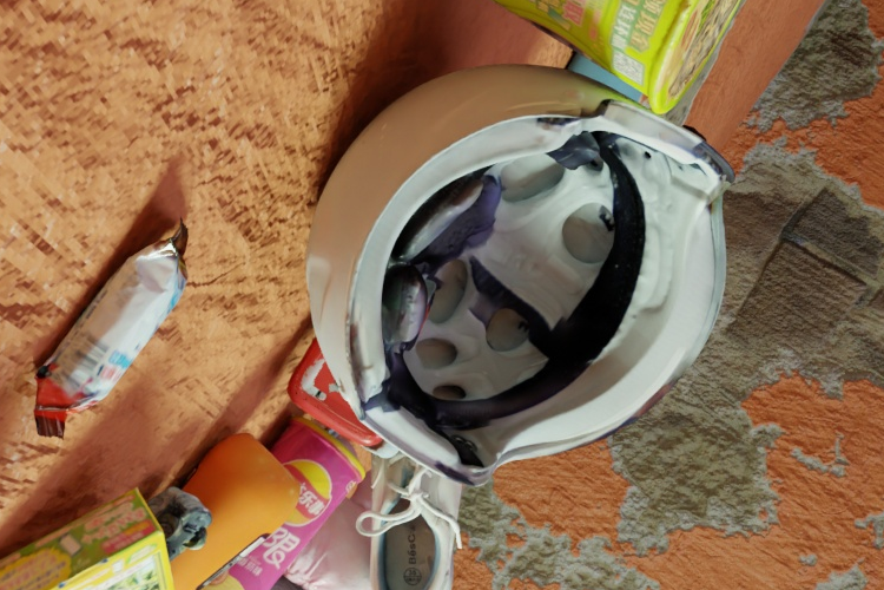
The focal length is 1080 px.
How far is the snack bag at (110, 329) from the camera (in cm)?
44.5
